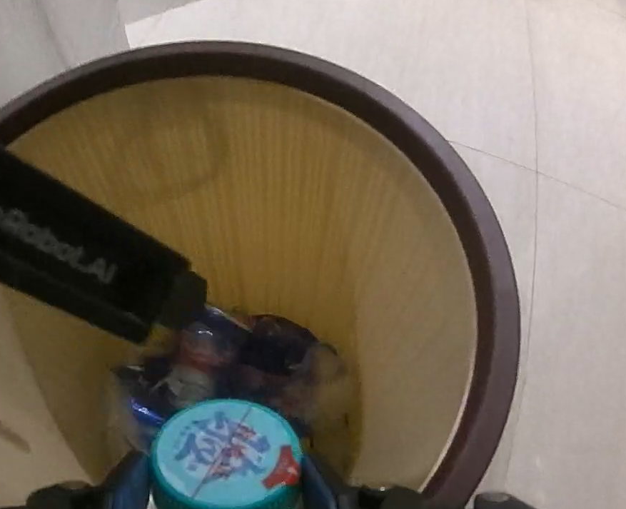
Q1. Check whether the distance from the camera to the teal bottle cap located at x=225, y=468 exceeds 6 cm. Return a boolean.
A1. true

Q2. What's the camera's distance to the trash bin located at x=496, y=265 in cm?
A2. I'd estimate 19.1 cm.

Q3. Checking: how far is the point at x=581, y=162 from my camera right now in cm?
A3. Looks like 93.4 cm.

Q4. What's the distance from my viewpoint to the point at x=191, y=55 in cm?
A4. It's about 22.5 cm away.

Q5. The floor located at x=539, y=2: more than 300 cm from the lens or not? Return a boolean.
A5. false

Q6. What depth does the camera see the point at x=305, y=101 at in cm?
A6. The camera is 24.1 cm from the point at x=305, y=101.

